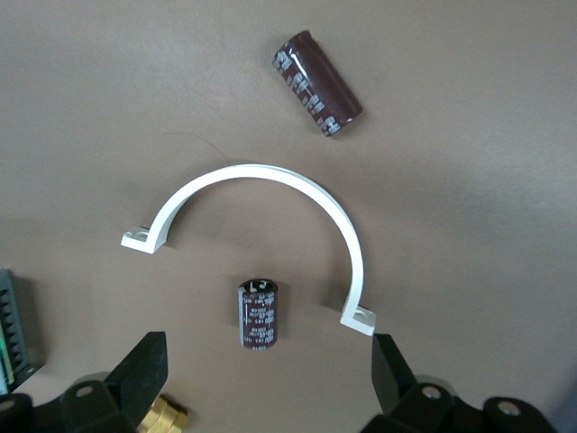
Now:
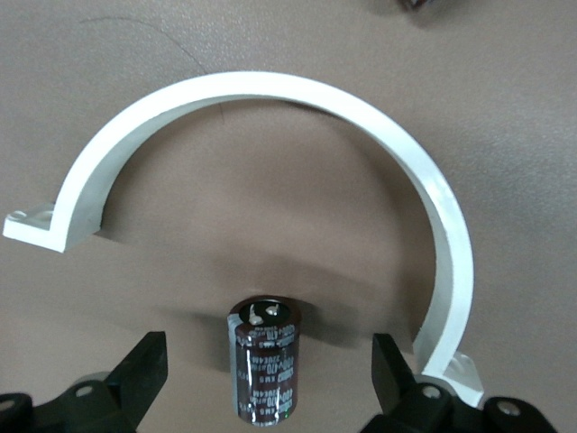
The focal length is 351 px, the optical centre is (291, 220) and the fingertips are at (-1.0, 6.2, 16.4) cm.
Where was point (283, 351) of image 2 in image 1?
[268, 306]
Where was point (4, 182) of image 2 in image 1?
[117, 216]
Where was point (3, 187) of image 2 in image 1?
[116, 219]
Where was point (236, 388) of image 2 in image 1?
[242, 327]
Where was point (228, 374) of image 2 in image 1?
[238, 324]
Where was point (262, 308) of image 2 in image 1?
[257, 285]
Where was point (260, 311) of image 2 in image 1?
[255, 286]
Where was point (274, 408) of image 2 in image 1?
[263, 339]
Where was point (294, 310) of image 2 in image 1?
[274, 285]
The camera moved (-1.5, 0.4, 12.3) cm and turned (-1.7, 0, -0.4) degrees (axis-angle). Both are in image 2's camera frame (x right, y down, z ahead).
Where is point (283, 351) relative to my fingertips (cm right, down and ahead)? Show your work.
In image 1: (268, 306)
Lens distortion: small
Corrected for the turn = (268, 306) rotated by (1.7, 0, 0.4) degrees = (268, 295)
Shift in y = 295 - 351 = -56 px
Pixels from centre = 295 - 220 = 75 px
Depth = (focal length * move down - pixels from centre * move ahead) / shift = (351 * 0.4 - 75 * 12.3) / (-56) = (140.4 - 922.5) / (-56) = -782.1 / (-56) = 14.0 cm
Right of the camera = (x - centre x) * depth / focal length = (283 - 291) * 14.0 / 351 = -0.3 cm
Down from the camera = (y - centre y) * depth / focal length = (351 - 220) * 14.0 / 351 = 5.2 cm
Offset = (right, down, depth) - fingertips = (-0.3, 5.2, 14.0) - (-1.0, 6.2, 16.4) = (0.7, -1.0, -2.4) cm
If I closed now, would that point be between the fingertips? maybe
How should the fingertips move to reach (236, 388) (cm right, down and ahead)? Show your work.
In image 1: (242, 327)
Lens distortion: small
Corrected for the turn = (242, 327) rotated by (1.7, 0, 0.4) degrees = (242, 315)
Shift in y = 315 - 388 = -73 px
Pixels from centre = 315 - 220 = 95 px
Depth = (focal length * move down - pixels from centre * move ahead) / shift = (351 * 0.4 - 95 * 12.3) / (-73) = (140.4 - 1168.5) / (-73) = -1028.1 / (-73) = 14.1 cm
Right of the camera = (x - centre x) * depth / focal length = (236 - 291) * 14.1 / 351 = -2.2 cm
Down from the camera = (y - centre y) * depth / focal length = (388 - 220) * 14.1 / 351 = 6.7 cm
Offset = (right, down, depth) - fingertips = (-2.2, 6.7, 14.1) - (-1.0, 6.2, 16.4) = (-1.2, 0.5, -2.3) cm
If I closed now, would that point be between the fingertips? yes
